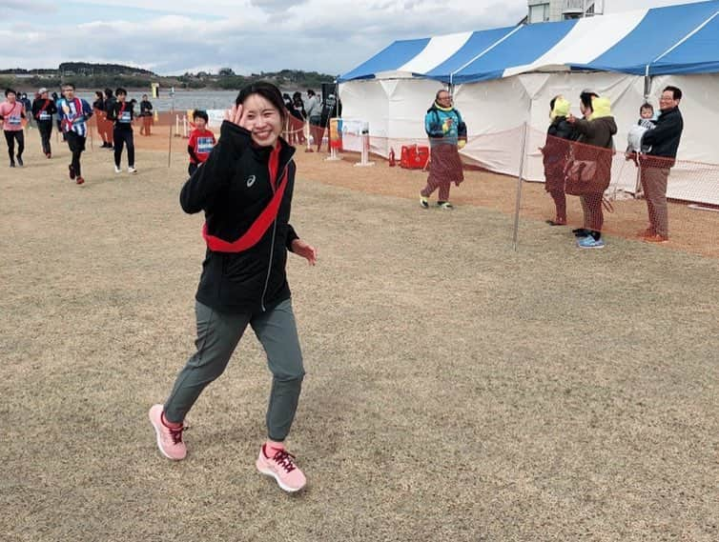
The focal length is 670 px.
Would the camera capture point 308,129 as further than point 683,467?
Yes

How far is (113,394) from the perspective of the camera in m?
4.09

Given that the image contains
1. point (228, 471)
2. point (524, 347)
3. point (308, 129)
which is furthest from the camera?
point (308, 129)

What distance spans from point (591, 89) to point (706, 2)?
243 centimetres

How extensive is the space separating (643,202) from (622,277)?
5222 millimetres

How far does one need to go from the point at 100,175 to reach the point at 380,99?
7623mm

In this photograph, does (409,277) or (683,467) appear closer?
(683,467)

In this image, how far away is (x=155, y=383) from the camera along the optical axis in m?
4.26

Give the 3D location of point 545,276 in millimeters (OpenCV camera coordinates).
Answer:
(1890, 58, 6820)

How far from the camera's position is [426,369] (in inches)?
178

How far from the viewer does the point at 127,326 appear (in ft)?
17.4

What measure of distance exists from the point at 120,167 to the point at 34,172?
1.85m

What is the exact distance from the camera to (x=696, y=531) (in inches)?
112

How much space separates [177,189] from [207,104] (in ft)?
128

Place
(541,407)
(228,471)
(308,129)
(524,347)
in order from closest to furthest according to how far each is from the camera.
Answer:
(228,471)
(541,407)
(524,347)
(308,129)

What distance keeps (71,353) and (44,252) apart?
3513mm

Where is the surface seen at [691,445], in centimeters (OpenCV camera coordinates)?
(175, 92, 355)

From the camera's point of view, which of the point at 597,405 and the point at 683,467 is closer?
the point at 683,467

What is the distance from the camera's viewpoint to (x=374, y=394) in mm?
4137

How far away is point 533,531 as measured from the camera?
9.38ft

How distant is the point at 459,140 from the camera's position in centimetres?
1061

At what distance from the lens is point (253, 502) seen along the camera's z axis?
3.04 metres

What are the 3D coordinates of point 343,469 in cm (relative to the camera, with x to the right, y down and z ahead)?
(-8, 98, 331)
